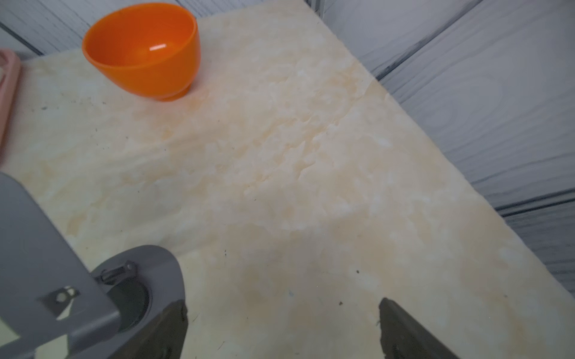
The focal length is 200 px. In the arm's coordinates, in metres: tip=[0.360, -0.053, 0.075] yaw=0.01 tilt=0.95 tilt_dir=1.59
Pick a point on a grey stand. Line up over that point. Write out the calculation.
Grey stand: at (62, 279)
Spot straight below the gripper: (285, 305)
Gap right in the image: about -0.087 m
Gap up in the image: about 0.008 m
Image right, in the arm's axes = (cos(yaw), sin(yaw)) = (cos(0.01), sin(0.01)) = (1.000, 0.010)
Image up, in the arm's axes = (-sin(yaw), cos(yaw)) = (-0.010, 1.000)
Move = gap right * image right + gap up * image up = -0.087 * (1.000, 0.010) + 0.008 * (-0.010, 1.000) = (-0.087, 0.007) m
New position = tip + move = (0.360, -0.053) + (-0.087, 0.007) = (0.273, -0.046) m
Length of the move = sqrt((-0.087)^2 + 0.007^2) = 0.087 m
Already lined up (within 0.02 m)? 0.087 >= 0.02, so no
